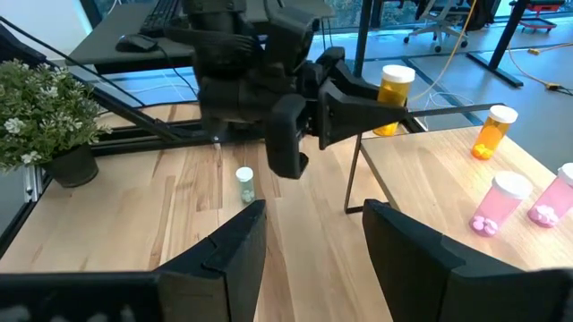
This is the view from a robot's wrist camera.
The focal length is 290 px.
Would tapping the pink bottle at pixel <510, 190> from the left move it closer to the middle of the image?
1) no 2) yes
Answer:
1) no
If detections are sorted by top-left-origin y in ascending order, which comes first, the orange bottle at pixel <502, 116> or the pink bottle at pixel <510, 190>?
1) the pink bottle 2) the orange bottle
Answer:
2) the orange bottle
